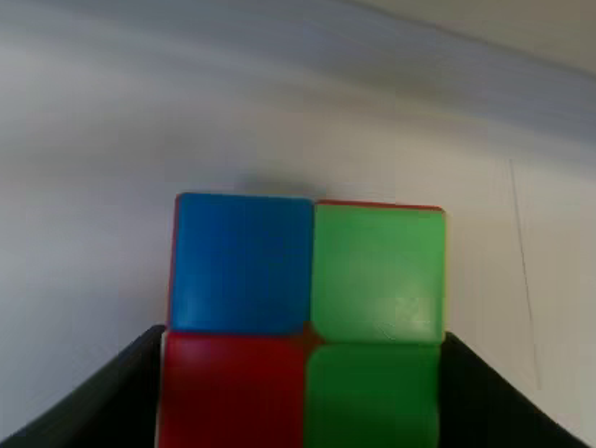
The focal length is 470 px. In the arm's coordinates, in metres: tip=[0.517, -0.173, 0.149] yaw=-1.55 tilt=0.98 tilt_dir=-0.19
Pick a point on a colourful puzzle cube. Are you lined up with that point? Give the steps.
Colourful puzzle cube: pixel (306, 275)
Where the gripper would land if lowered straight down: (302, 337)
Error right in the picture ≈ -0.004 m
Error up in the picture ≈ 0.010 m
Picture right, in the arm's axes = (cos(yaw), sin(yaw)) = (cos(-1.55), sin(-1.55)) = (0.021, -1.000)
Picture up, in the arm's axes = (-sin(yaw), cos(yaw)) = (1.000, 0.021)
Move = error right × picture right + error up × picture up = -0.004 × (0.021, -1.000) + 0.010 × (1.000, 0.021) = (0.010, 0.004) m
Goal = tip + move = (0.517, -0.173) + (0.010, 0.004) = (0.527, -0.169) m
Distance to move = √(0.010² + 0.004²) = 0.011 m
Lined up (within 0.02 m)? 0.011 < 0.02, so yes
